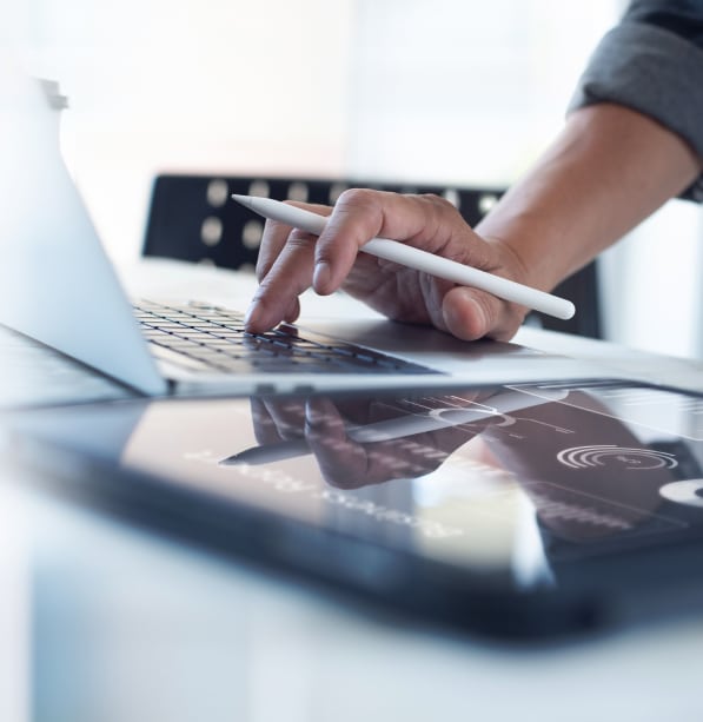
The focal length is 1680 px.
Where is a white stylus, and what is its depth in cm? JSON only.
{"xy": [418, 260], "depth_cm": 77.1}
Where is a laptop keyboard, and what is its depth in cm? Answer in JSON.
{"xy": [252, 350], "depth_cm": 72.6}
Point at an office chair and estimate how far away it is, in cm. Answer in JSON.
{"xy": [239, 231], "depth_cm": 156.9}
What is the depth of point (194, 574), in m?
0.48
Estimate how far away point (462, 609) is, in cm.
45.1
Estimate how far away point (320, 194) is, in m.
1.52
